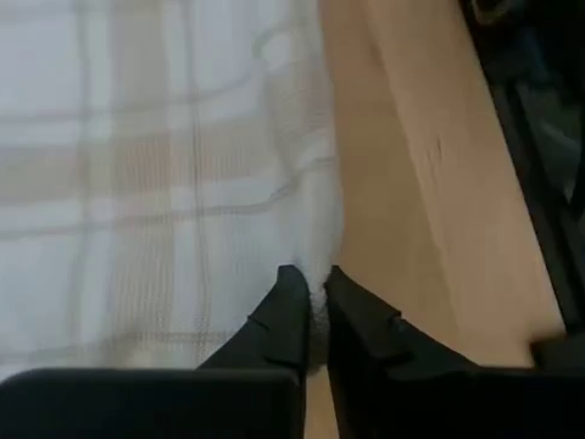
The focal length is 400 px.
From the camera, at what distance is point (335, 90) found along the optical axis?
0.158 m

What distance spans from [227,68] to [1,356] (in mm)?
124

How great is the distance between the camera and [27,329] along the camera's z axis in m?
0.121

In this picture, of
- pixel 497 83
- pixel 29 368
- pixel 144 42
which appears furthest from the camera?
pixel 497 83

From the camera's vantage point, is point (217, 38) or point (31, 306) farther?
point (217, 38)

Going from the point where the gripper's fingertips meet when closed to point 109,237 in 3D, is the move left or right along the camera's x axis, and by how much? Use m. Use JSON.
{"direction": "left", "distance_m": 0.068}

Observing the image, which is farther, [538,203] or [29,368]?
[538,203]

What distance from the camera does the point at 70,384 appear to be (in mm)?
34

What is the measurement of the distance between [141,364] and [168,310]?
1.9 cm

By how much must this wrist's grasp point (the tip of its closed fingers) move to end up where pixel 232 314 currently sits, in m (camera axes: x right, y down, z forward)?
(-0.024, 0.010, 0.016)

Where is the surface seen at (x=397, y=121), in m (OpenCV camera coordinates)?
(0.042, -0.039, 0.161)

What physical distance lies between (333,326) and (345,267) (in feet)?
0.198

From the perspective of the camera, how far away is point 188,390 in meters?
0.035

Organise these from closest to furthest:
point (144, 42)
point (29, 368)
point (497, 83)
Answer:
point (29, 368)
point (144, 42)
point (497, 83)

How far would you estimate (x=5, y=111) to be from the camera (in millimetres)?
134

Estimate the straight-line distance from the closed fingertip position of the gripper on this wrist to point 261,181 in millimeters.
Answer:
46

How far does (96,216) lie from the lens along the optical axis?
13.3 cm

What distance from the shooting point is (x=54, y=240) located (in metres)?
0.129

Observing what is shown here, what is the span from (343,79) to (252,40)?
0.127 feet

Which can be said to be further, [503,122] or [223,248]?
[503,122]

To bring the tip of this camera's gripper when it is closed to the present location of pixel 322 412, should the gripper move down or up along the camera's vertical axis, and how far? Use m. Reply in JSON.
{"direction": "down", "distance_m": 0.045}

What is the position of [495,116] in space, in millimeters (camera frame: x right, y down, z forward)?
(85, -43, 170)

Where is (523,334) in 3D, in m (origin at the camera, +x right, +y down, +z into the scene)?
(0.088, 0.044, 0.153)

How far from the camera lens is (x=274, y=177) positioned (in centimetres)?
13.5

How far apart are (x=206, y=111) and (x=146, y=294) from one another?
69 millimetres

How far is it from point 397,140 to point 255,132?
0.058 m

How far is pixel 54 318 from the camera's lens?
0.404 ft
